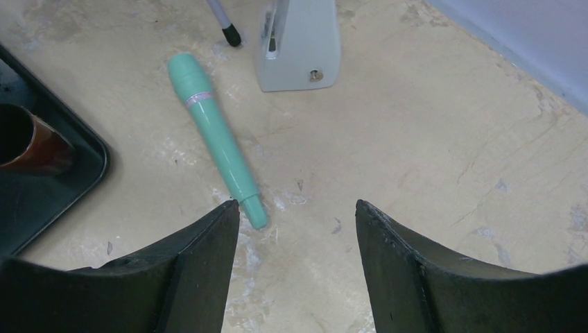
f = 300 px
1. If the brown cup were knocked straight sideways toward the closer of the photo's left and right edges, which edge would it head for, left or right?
left
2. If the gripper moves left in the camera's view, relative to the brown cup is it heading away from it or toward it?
toward it
